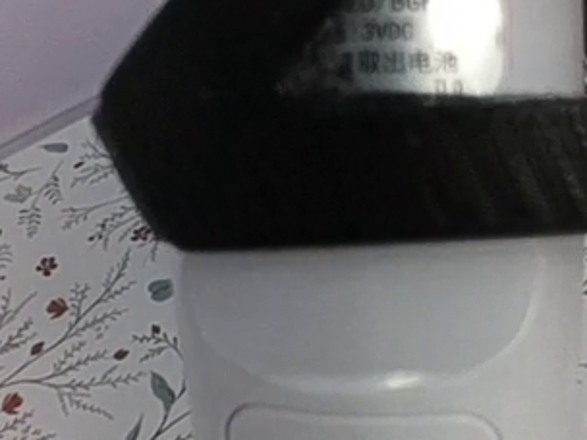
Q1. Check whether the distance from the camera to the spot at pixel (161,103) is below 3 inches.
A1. yes

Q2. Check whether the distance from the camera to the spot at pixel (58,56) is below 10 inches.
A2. no

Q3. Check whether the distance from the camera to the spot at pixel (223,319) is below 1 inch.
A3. no

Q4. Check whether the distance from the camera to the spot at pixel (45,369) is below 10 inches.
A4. no

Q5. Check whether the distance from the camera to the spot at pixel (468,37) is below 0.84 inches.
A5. no

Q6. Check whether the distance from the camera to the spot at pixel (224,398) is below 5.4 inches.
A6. yes

